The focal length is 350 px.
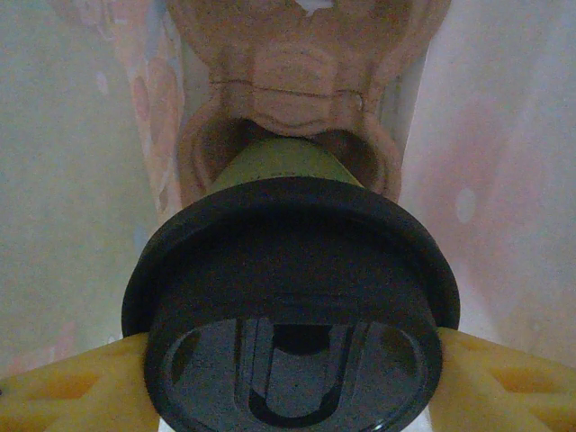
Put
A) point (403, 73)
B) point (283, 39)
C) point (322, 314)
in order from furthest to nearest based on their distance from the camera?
point (403, 73)
point (283, 39)
point (322, 314)

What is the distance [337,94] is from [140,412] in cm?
13.0

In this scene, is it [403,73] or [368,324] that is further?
[403,73]

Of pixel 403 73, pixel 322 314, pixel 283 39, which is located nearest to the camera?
pixel 322 314

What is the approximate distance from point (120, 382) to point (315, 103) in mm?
119

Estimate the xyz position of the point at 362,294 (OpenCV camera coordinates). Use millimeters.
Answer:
(14, 15, 68)

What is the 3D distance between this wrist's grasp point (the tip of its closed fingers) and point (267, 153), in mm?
70

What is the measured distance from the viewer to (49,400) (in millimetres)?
61

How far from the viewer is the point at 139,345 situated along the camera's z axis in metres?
0.082

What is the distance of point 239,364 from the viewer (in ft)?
0.246

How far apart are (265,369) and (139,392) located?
0.093ft

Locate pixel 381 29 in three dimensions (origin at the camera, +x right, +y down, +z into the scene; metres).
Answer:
(0.038, -0.077, 0.143)

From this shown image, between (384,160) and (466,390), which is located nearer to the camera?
(466,390)

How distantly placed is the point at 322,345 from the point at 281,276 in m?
0.018

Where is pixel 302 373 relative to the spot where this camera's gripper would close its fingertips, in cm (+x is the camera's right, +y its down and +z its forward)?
(0.2, -0.1, -1.7)

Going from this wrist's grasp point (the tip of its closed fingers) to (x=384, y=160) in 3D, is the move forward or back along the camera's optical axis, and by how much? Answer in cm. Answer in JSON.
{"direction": "forward", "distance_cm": 7.3}

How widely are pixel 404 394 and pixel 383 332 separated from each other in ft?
0.067

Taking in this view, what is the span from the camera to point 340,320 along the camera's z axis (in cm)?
6.6

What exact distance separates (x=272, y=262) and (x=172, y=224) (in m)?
0.026

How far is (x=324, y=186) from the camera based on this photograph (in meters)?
0.081

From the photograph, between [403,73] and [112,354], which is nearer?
[112,354]

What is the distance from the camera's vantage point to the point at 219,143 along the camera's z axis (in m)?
0.162

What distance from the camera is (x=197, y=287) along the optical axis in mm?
73

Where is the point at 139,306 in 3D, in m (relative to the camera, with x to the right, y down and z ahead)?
(-0.037, 0.022, 0.086)

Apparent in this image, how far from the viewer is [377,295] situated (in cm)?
6.9

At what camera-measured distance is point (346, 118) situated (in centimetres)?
15.3

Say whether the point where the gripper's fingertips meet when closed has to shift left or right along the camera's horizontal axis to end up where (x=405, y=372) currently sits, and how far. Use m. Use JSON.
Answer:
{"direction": "right", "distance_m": 0.025}
